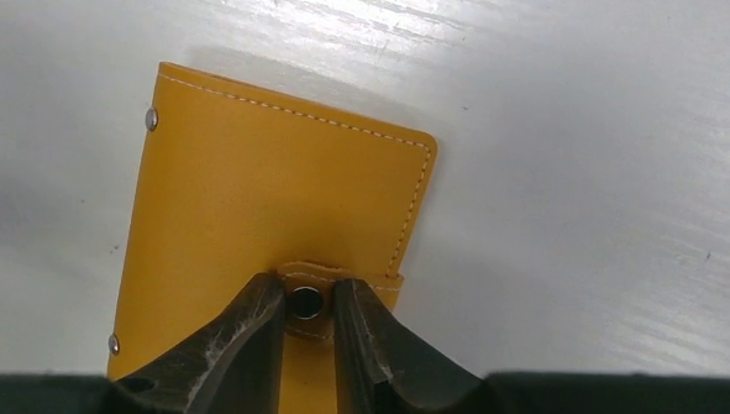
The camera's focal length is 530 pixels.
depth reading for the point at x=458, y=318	168 mm
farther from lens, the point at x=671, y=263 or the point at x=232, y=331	The point at x=671, y=263
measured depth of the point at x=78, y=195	172 mm
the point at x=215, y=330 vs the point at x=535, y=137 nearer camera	The point at x=215, y=330
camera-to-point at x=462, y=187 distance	159 mm
